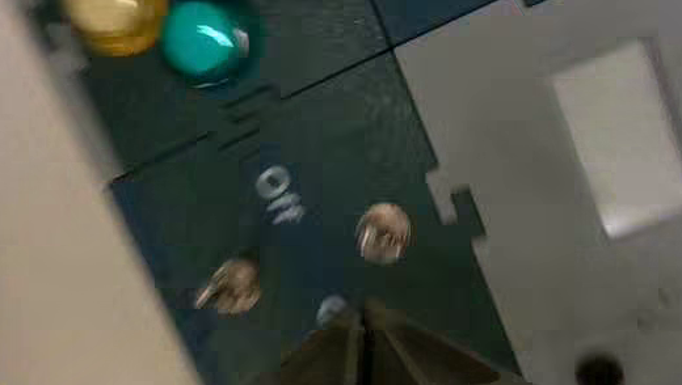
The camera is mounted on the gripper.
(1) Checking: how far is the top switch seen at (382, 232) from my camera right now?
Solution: Approx. 17.4 centimetres.
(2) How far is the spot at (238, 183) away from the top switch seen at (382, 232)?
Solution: Approx. 4.9 centimetres.
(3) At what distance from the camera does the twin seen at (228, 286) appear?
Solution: Approx. 18.6 centimetres.
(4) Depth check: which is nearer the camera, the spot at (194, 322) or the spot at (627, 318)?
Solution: The spot at (627, 318).
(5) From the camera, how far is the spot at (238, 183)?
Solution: Approx. 18.0 centimetres.
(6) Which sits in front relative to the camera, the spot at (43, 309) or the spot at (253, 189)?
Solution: The spot at (253, 189).
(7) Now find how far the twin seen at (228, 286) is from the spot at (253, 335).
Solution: Approx. 2.0 centimetres.
